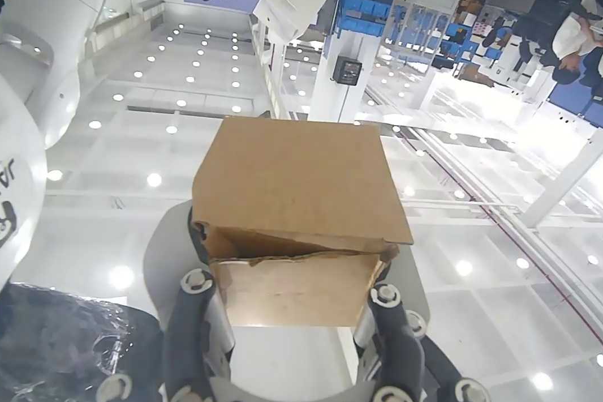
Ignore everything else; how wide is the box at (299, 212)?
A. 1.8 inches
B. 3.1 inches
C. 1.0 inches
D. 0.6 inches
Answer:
B
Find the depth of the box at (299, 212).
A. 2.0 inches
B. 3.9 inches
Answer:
B
